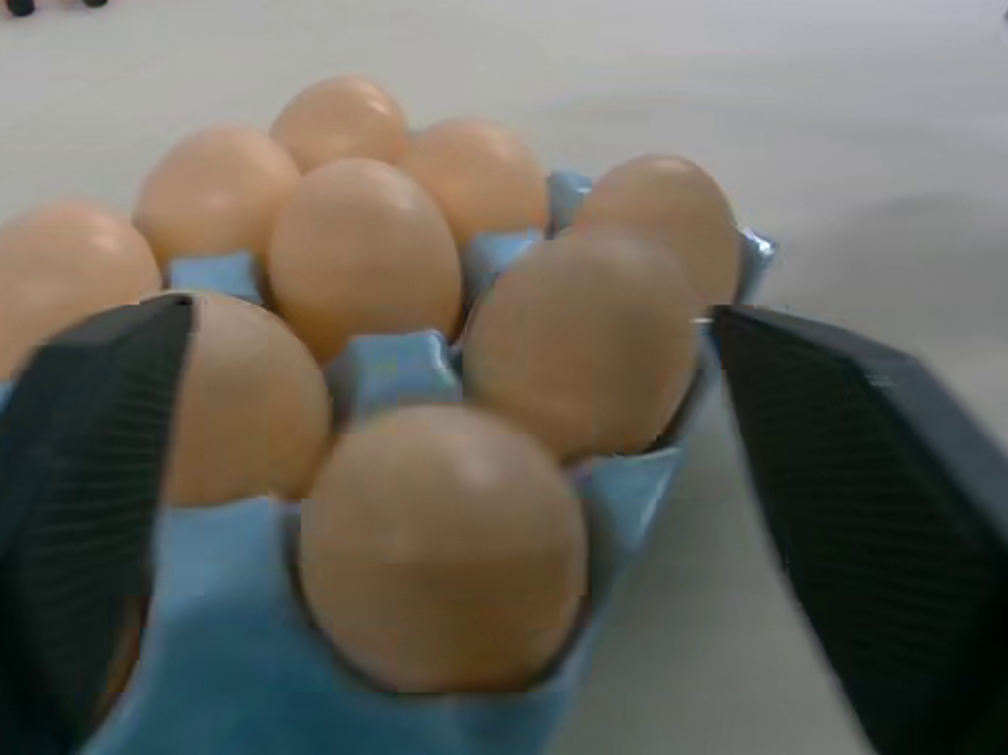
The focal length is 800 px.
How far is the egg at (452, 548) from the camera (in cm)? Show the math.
True size: about 4.0 cm
Edges: (295, 548), (588, 548)
Size in pixels = 588 - 295 = 293 px
Distance from the camera = focal length * true size / size in pixels = 800 * 4.0 / 293 = 10.9 cm
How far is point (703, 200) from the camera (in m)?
0.169
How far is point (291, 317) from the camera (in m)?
0.156
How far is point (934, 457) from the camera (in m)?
0.065
